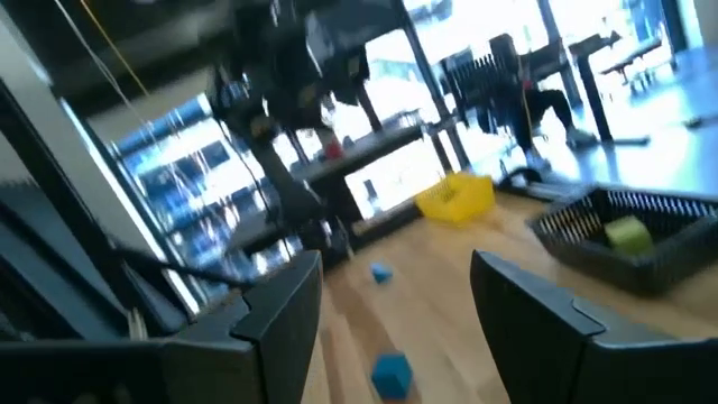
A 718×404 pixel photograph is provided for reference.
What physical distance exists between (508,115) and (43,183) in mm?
3217

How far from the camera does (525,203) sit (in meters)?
0.627

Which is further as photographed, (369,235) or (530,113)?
(530,113)

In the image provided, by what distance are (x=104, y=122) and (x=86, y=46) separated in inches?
23.67

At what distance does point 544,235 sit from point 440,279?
0.160 metres

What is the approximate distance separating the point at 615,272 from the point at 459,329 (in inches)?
6.52

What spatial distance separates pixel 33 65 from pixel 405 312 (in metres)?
3.629

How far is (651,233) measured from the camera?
1.314 ft

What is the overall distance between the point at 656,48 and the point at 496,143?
187.4cm

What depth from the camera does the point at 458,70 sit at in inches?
120.82

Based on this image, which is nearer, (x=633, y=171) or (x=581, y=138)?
(x=633, y=171)

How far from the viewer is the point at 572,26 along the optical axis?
3246 millimetres

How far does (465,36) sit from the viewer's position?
312.6 centimetres

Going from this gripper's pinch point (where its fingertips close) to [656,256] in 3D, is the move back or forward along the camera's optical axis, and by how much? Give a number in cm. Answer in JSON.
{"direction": "forward", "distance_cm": 19.6}

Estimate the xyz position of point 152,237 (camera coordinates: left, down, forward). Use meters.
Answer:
(1.875, 0.297, 3.160)

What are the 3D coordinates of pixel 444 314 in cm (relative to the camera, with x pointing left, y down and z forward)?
(-9.5, 13.5, 44.2)

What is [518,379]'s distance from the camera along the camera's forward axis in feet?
0.260

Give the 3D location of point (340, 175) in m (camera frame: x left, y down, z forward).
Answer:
(0.091, -0.097, 1.280)

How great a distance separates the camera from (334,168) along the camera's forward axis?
1.272 metres

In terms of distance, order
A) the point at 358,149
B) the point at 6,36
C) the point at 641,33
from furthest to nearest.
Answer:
the point at 641,33 > the point at 6,36 > the point at 358,149

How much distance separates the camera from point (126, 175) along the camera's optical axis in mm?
3110

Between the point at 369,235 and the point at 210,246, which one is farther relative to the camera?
the point at 210,246

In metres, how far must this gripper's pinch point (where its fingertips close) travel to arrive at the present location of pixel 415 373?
0.310

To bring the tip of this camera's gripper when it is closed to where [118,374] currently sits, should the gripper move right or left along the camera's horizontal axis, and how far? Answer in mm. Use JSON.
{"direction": "left", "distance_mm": 36}

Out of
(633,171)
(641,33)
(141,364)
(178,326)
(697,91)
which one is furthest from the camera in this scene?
(641,33)

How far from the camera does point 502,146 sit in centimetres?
324.3

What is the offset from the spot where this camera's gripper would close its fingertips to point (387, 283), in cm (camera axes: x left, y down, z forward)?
(-2.3, 11.0, 47.7)
